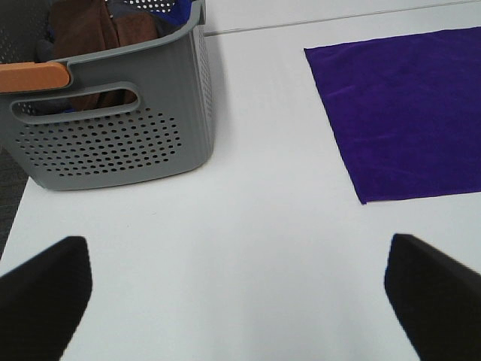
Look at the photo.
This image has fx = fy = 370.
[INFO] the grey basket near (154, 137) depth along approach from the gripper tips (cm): 28.9
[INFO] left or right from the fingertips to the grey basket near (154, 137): left
